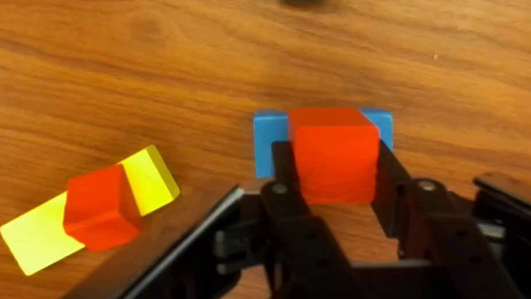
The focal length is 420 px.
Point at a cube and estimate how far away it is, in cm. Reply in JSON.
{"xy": [332, 133], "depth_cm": 14.5}
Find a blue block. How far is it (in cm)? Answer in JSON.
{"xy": [270, 118], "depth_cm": 17.7}
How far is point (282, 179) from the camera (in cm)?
13.3
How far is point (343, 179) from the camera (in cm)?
15.0
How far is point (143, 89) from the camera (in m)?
0.210
